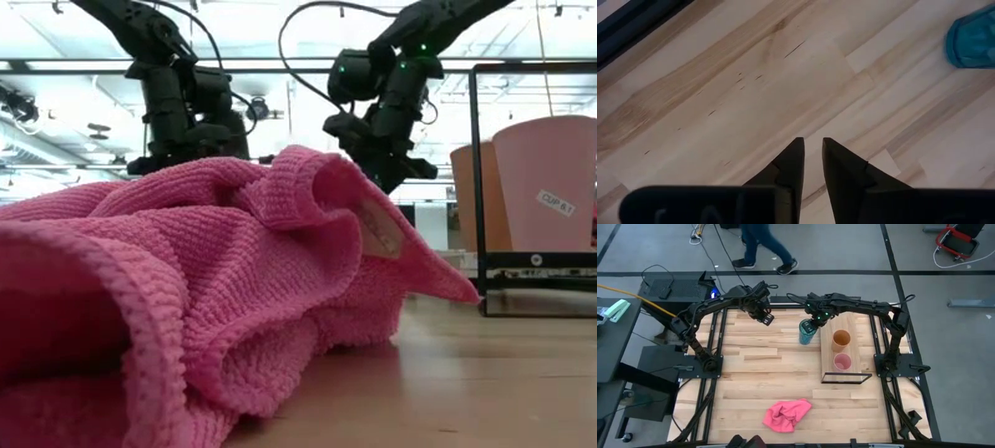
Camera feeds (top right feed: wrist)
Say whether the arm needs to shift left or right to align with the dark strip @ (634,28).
Left.
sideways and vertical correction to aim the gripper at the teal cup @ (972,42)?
0.171 meters right, then 0.054 meters up.
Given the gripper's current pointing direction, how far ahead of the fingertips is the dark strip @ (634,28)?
0.093 meters.
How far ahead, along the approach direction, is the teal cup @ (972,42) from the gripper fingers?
0.124 meters.
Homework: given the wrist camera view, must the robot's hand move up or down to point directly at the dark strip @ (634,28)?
Up.
